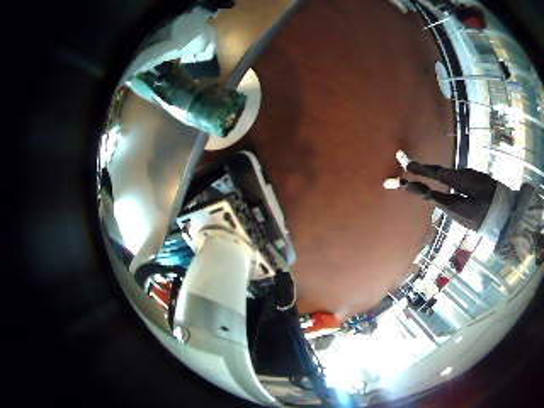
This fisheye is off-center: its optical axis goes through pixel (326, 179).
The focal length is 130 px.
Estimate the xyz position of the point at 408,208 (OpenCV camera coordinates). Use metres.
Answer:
(1.088, 0.378, 1.486)

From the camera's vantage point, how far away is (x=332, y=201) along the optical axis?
105.4 cm

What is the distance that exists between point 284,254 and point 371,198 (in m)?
0.90

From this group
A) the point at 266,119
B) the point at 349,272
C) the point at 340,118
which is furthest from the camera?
the point at 349,272

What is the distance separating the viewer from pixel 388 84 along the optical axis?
908 millimetres

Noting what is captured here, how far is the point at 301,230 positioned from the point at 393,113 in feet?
4.39

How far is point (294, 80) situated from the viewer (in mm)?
646

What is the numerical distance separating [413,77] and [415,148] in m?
0.83

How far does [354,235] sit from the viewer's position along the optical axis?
1272 millimetres

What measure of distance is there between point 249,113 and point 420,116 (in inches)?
63.95

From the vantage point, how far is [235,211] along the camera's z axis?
0.574 feet

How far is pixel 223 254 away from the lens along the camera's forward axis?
0.14m

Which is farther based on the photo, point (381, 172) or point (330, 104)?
point (381, 172)

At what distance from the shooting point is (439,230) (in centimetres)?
210.6

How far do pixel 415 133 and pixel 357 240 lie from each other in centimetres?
135.0

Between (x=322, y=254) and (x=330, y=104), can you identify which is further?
(x=322, y=254)

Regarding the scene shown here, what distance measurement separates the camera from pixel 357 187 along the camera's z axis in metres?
1.10

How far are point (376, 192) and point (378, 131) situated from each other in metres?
0.57

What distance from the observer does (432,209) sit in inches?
71.98

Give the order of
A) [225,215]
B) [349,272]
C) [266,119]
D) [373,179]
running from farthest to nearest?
[349,272]
[373,179]
[266,119]
[225,215]

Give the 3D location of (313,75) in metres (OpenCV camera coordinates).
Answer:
(-0.085, -0.680, 0.684)

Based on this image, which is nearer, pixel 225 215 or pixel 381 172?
pixel 225 215

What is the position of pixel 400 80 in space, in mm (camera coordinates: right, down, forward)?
(725, -975, 935)
